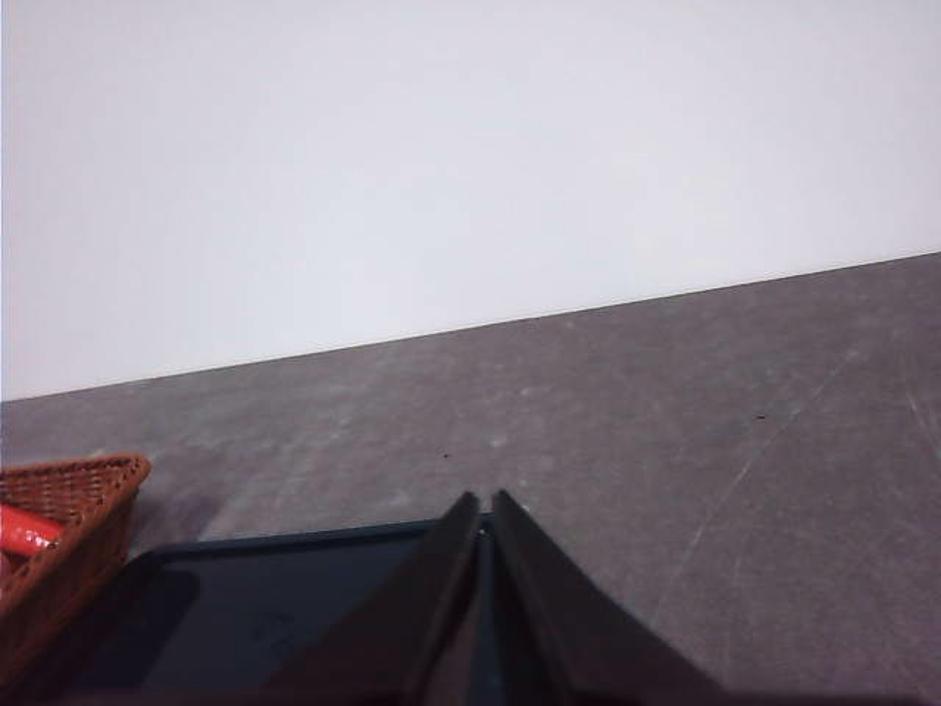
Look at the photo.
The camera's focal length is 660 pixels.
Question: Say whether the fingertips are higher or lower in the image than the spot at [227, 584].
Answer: higher

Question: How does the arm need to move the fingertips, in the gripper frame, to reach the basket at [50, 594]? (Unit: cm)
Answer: 23.5 left; 18.2 down; 18.4 forward

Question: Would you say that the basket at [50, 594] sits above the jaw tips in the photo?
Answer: no

